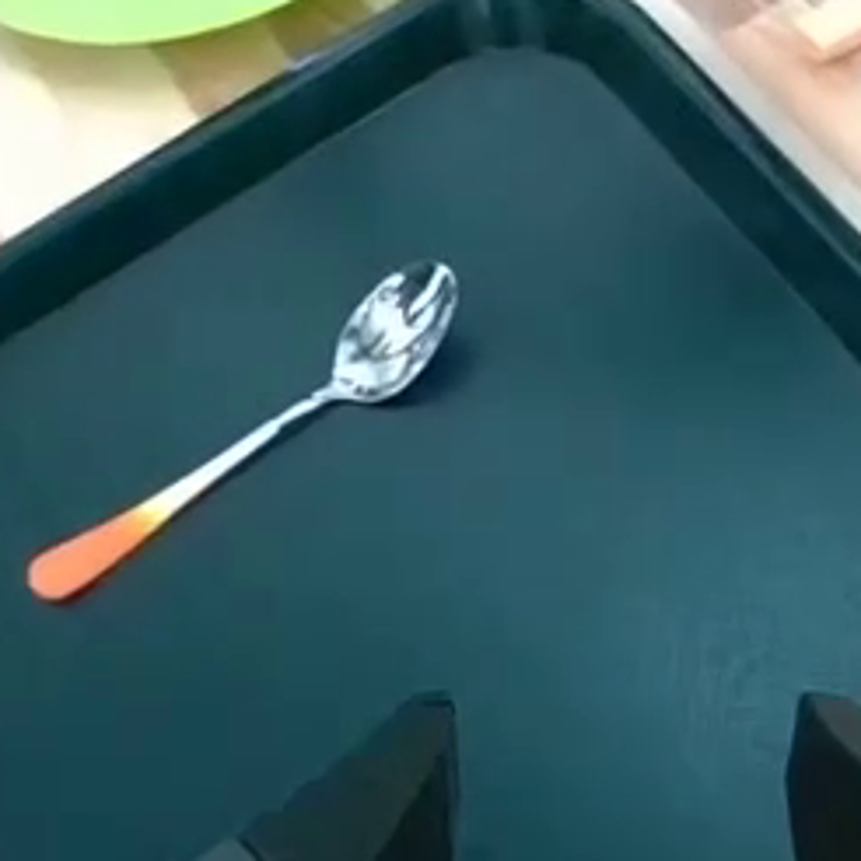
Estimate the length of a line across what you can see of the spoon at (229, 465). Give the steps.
Actual size ≈ 16.8 cm
Endpoints: (63, 600), (456, 284)
Size in pixels = √((456 - 63)² + (600 - 284)²) = 504 px
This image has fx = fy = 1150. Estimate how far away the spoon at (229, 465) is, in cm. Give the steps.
Distance from the camera = focal length · actual size / size in pixels = 1150 · 16.8 / 504 = 38.3 cm
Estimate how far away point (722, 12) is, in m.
0.434
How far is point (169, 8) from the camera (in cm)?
45.4
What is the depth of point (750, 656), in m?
0.345
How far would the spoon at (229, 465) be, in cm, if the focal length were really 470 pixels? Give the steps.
Distance from the camera = focal length · actual size / size in pixels = 470 · 16.8 / 504 = 15.7 cm
